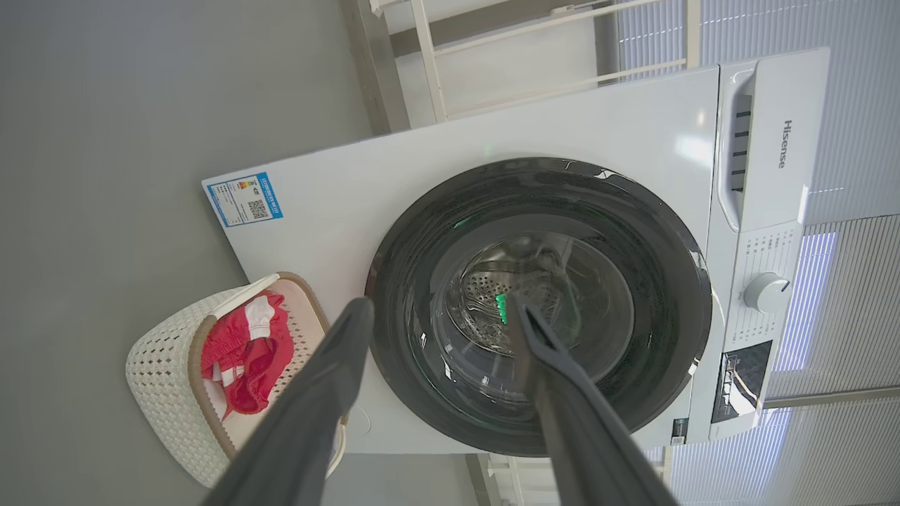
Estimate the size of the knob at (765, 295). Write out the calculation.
Actual size ≈ 5.0 cm
Edges: (759, 310), (776, 275)
Size in the image = sqrt((776 - 759)^2 + (310 - 275)^2) = 39 px
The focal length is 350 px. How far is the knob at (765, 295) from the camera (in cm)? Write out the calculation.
Distance from the camera = focal length * actual size / size in the image = 350 * 5.0 / 39 = 44.9 cm
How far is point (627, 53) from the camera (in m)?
0.928
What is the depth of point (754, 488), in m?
1.435
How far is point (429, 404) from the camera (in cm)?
56.3
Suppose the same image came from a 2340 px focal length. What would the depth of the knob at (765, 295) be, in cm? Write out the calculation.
Distance from the camera = focal length * actual size / size in the image = 2340 * 5.0 / 39 = 300.0 cm
